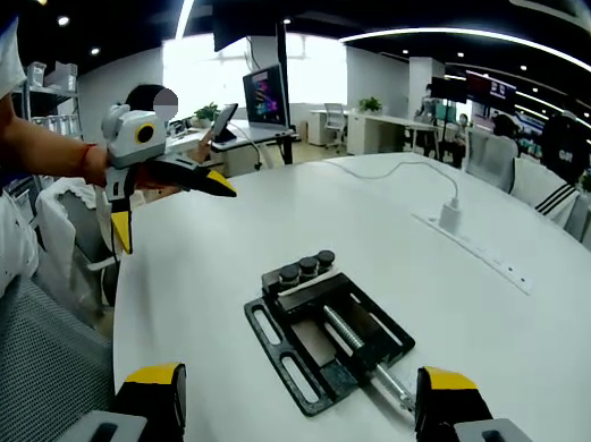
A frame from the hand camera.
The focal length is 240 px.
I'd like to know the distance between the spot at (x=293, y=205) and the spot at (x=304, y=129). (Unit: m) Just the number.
4.487

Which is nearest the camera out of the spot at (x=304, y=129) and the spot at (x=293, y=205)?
spot at (x=293, y=205)

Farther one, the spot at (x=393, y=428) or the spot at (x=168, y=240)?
spot at (x=168, y=240)

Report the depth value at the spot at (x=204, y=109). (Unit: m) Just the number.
2.672

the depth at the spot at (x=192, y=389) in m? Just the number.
0.175

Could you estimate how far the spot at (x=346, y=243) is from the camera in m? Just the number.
0.390

